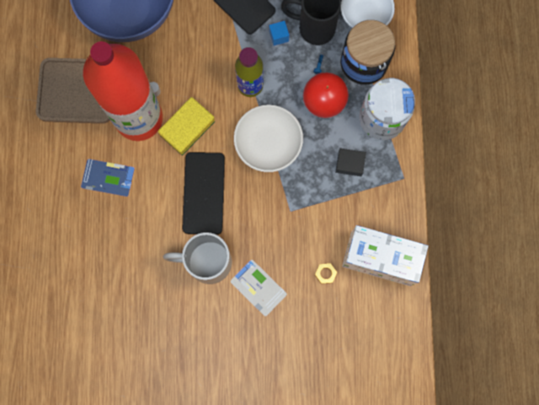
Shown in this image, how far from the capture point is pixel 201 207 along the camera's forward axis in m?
1.318

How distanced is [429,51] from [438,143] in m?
0.290

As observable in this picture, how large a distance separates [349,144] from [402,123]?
0.119m

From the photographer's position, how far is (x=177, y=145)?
1.318 m

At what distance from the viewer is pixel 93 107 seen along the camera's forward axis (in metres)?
1.357

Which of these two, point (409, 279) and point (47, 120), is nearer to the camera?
point (409, 279)

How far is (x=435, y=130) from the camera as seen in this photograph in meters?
2.264

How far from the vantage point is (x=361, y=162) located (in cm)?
131.4

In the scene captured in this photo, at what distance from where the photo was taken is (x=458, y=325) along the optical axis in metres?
2.158

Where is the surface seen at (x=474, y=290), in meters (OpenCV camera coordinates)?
(0.590, 0.253, 2.176)

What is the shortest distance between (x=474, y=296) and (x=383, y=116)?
1.090 m

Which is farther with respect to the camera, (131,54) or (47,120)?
(47,120)

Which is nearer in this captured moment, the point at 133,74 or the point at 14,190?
the point at 133,74

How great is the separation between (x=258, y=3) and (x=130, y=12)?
0.237 meters

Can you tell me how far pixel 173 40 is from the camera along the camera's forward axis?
1384 millimetres

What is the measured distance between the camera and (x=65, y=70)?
1369 mm

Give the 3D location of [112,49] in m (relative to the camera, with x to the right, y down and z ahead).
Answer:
(-0.225, -0.219, 1.083)
